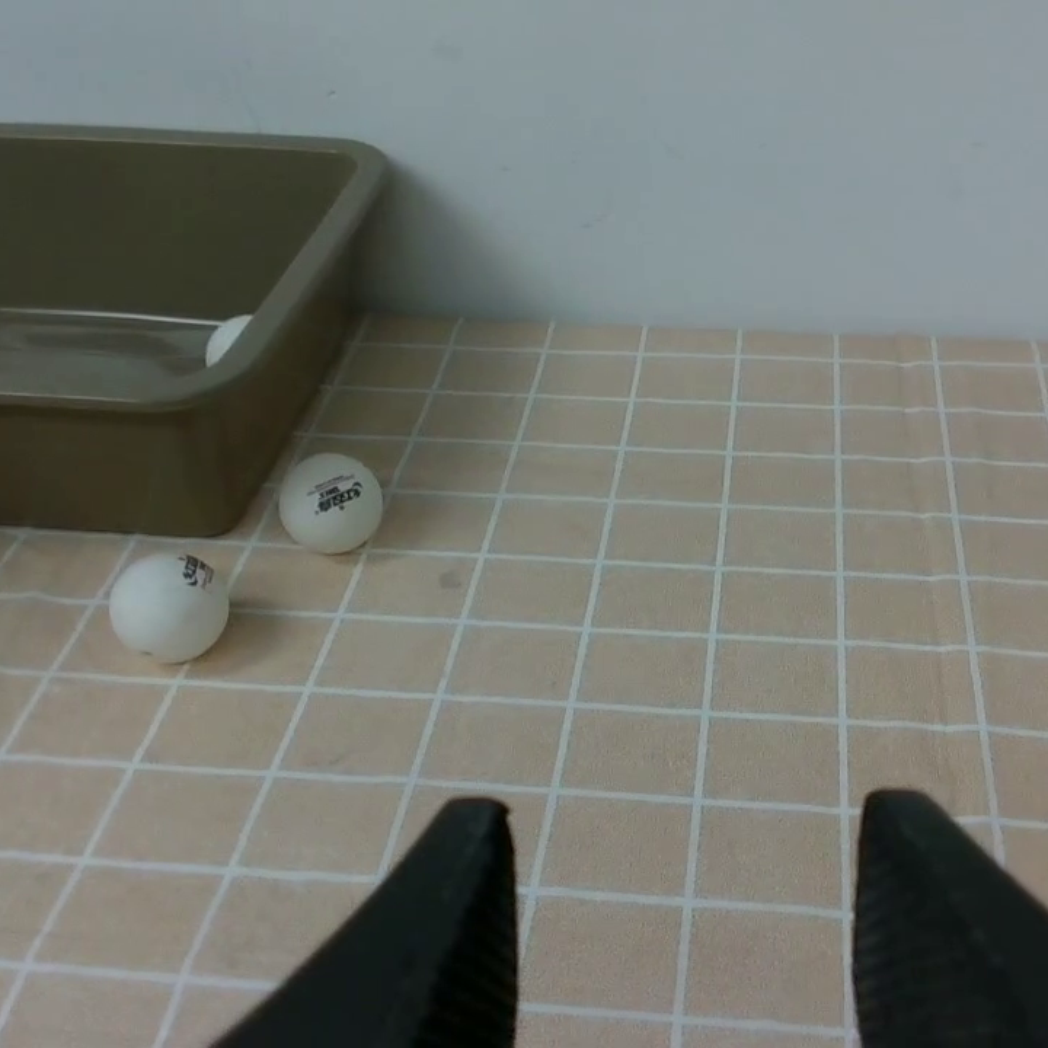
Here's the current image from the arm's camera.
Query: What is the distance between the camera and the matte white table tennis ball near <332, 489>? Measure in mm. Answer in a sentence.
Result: Looking through the camera, the matte white table tennis ball near <332, 489> is about 511 mm away.
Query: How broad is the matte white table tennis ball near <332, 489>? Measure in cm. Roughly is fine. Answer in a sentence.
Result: The true width of the matte white table tennis ball near <332, 489> is 4 cm.
